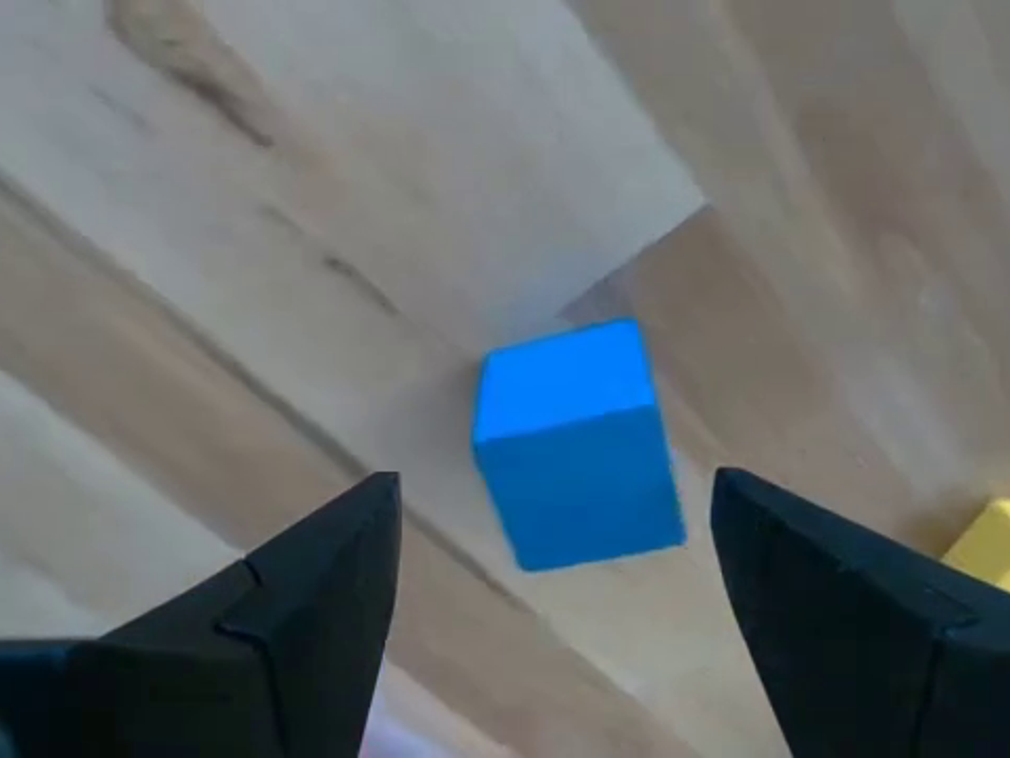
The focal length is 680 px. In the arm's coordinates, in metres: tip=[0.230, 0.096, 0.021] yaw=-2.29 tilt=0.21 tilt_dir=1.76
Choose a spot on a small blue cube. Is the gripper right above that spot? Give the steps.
Small blue cube: at (567, 432)
Where the gripper would land: (564, 492)
Offset right in the picture ≈ 0.000 m
Offset up in the picture ≈ 0.011 m
Picture right, in the arm's axes = (cos(yaw), sin(yaw)) = (cos(-2.29), sin(-2.29)) = (-0.659, -0.752)
Picture up, in the arm's axes = (-sin(yaw), cos(yaw)) = (0.752, -0.659)
Move = offset right · picture right + offset up · picture up = 0.000 · (-0.659, -0.752) + 0.011 · (0.752, -0.659) = (0.008, -0.007) m
New position = tip + move = (0.230, 0.096) + (0.008, -0.007) = (0.238, 0.089) m
Length of the move = √(0.008² + (-0.007)²) = 0.011 m
Lined up (within 0.02 m)? 0.011 < 0.02, so yes
